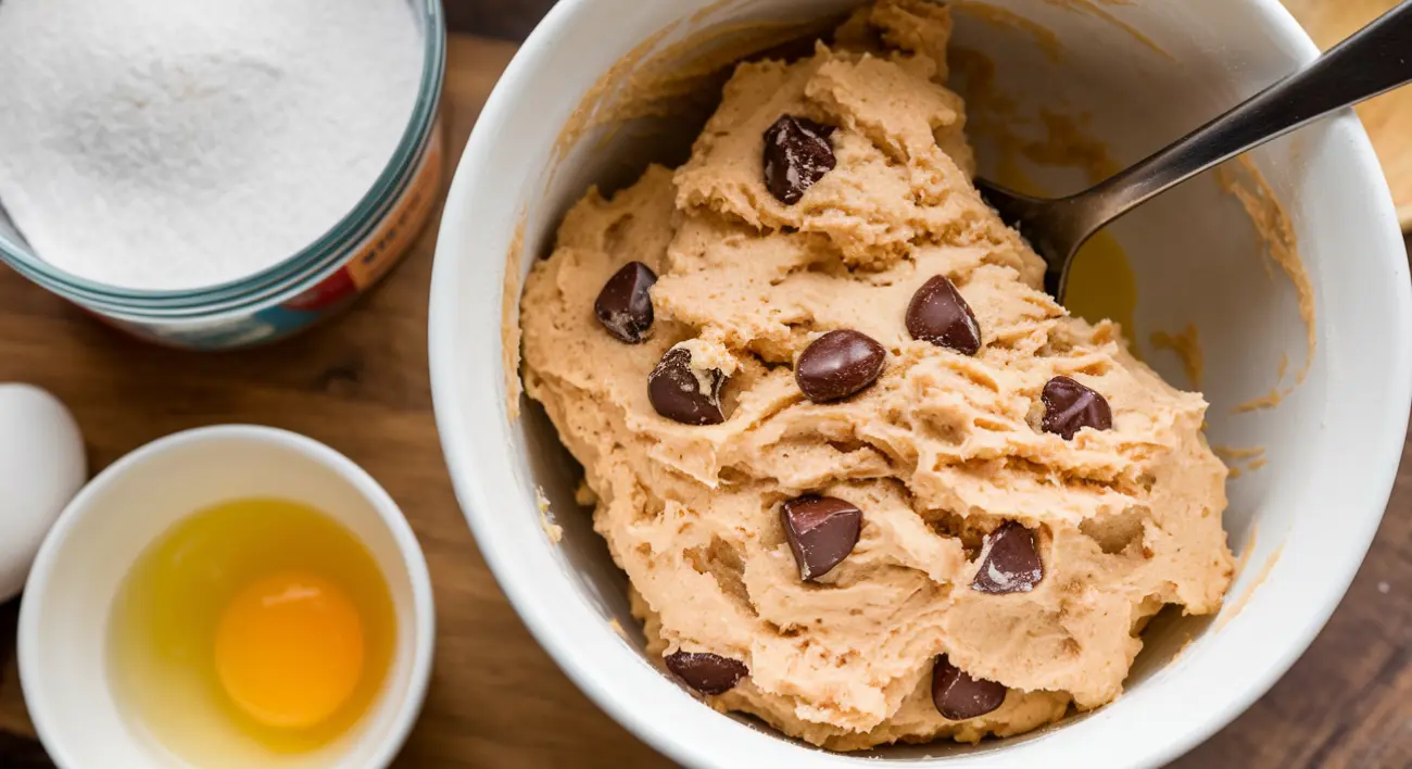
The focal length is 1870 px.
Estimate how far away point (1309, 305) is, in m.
0.363
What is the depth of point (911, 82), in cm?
38.0
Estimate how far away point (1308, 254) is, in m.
0.361
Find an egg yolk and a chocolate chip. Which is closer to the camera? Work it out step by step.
Egg yolk: pixel (290, 650), depth: about 43.3 cm
Chocolate chip: pixel (796, 156), depth: about 37.0 cm
Depths: 37.0 < 43.3
Answer: chocolate chip
